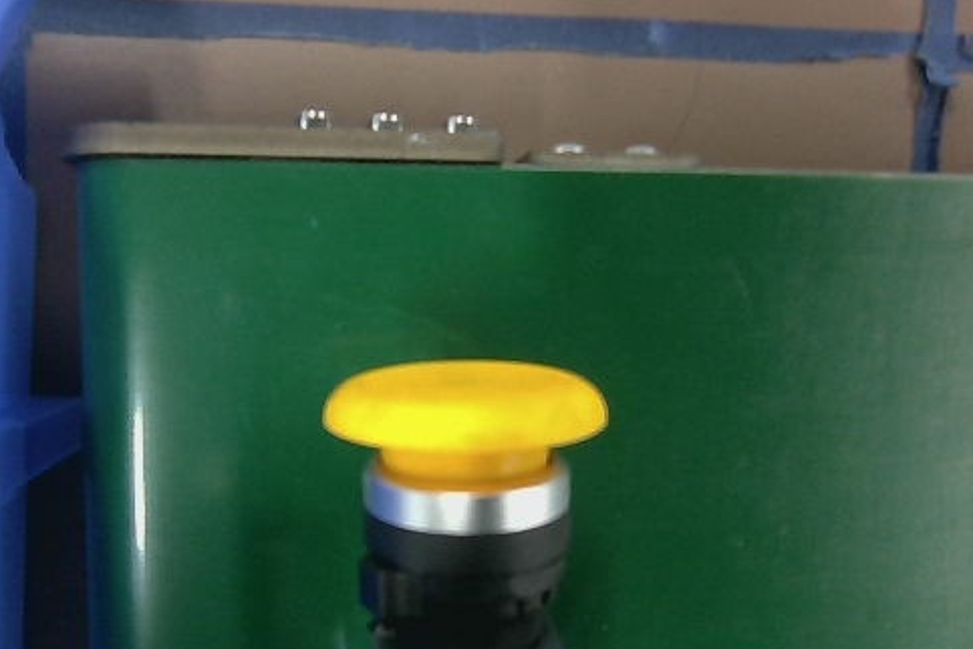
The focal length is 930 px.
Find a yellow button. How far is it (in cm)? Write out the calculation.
Location: (470, 424)
Edges: (327, 425), (603, 425)
Span in the image = 603 - 327 = 276 px
True span ≈ 3.8 cm
Distance from the camera = focal length * true span / span in the image = 930 * 3.8 / 276 = 12.8 cm
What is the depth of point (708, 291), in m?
0.18
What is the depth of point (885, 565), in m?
0.19
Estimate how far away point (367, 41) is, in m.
0.24
